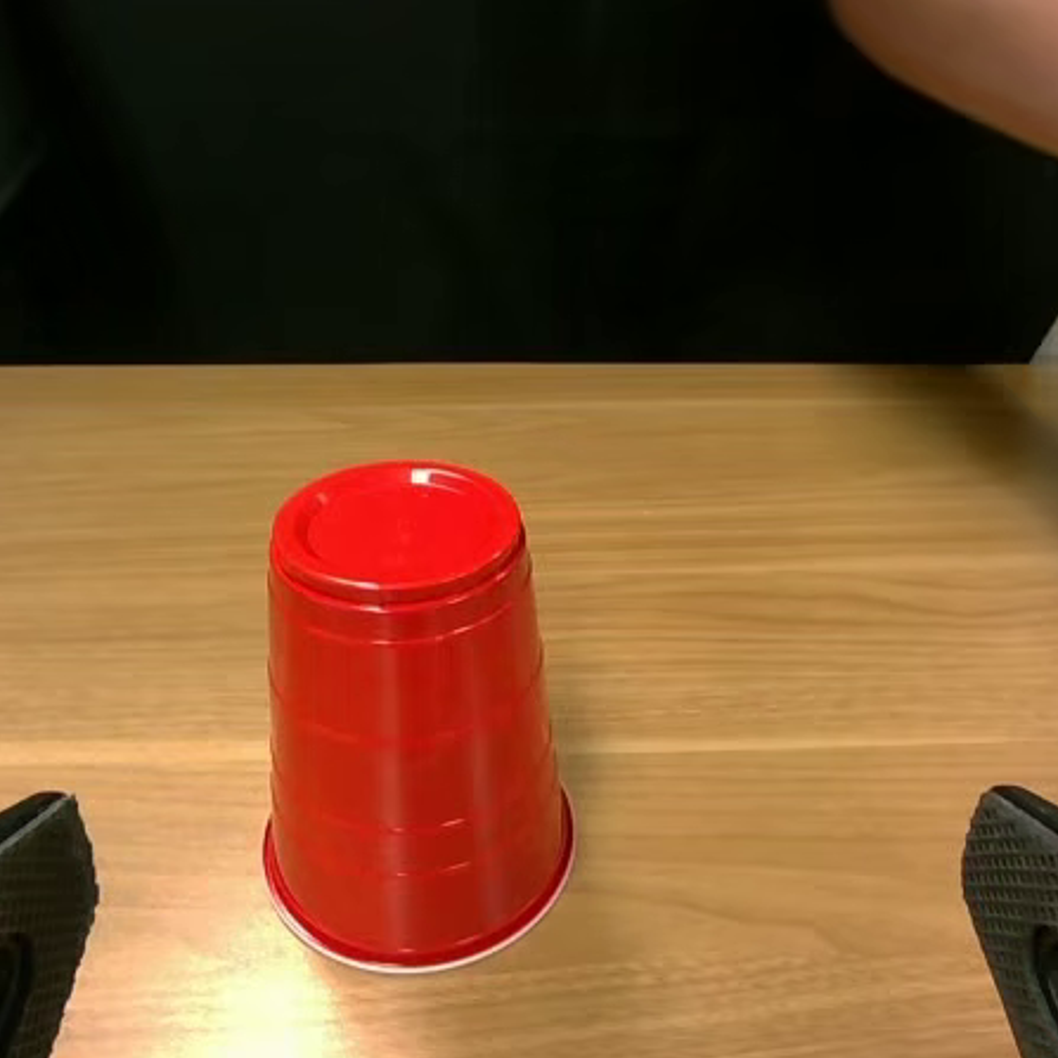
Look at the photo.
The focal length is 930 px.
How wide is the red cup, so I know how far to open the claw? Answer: 69 millimetres
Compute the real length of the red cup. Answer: 135 millimetres
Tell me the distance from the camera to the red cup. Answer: 229 millimetres
